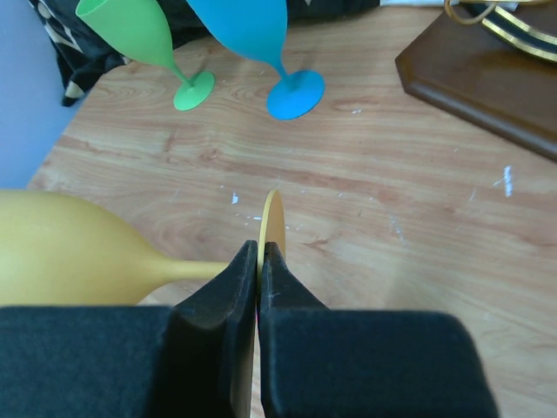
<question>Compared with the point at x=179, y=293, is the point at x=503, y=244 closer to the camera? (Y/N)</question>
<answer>Y</answer>
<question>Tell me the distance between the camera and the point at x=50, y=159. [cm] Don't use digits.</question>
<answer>Sixty-two centimetres</answer>
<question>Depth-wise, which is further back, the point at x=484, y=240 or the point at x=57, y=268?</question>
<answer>The point at x=484, y=240</answer>
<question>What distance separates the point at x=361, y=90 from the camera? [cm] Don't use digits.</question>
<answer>Thirty-six centimetres</answer>
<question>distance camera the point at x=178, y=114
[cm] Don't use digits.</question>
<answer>Fifty centimetres</answer>
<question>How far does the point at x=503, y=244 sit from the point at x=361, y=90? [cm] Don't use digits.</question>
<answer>Twenty-one centimetres</answer>
